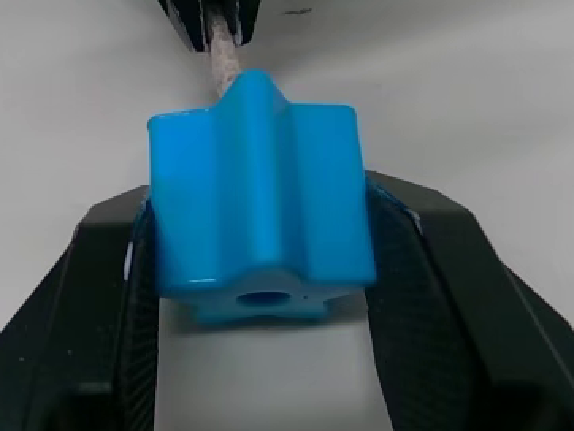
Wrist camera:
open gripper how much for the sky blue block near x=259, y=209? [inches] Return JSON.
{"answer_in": 1.2}
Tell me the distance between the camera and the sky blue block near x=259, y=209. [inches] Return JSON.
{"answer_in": 3.0}
